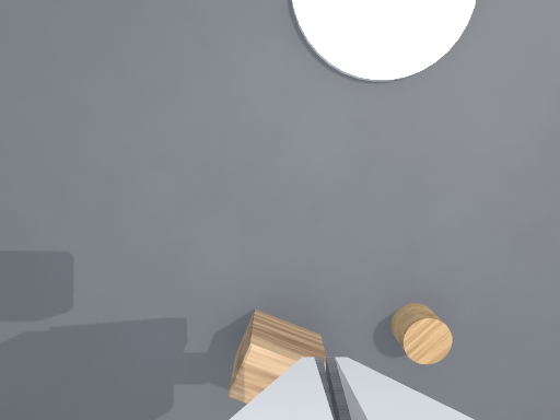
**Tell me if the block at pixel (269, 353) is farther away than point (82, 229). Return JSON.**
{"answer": false}

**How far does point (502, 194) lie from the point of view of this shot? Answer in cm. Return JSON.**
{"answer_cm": 20.3}

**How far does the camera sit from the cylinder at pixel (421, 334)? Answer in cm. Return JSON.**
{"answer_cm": 19.3}

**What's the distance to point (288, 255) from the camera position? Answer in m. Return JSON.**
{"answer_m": 0.206}

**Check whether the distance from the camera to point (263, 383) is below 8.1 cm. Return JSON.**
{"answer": false}

